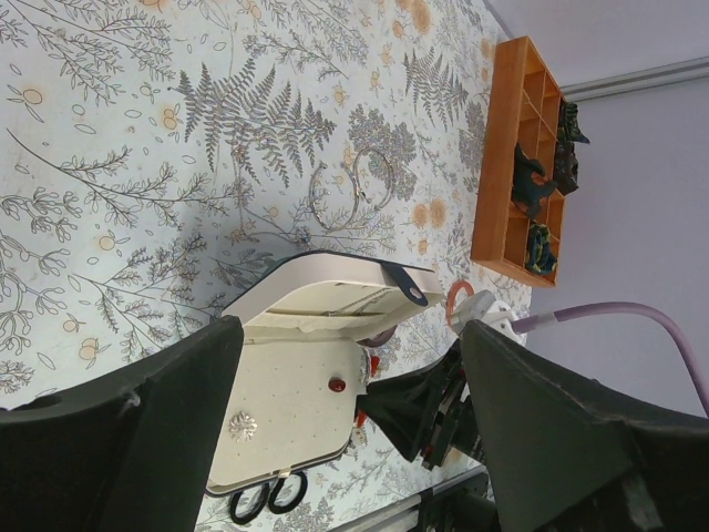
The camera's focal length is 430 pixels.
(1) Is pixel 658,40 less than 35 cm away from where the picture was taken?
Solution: No
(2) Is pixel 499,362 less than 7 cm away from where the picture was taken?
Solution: No
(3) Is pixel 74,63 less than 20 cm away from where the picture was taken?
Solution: No
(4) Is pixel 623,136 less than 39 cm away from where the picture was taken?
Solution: No
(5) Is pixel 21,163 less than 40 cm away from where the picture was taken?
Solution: Yes
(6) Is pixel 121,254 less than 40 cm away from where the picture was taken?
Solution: Yes
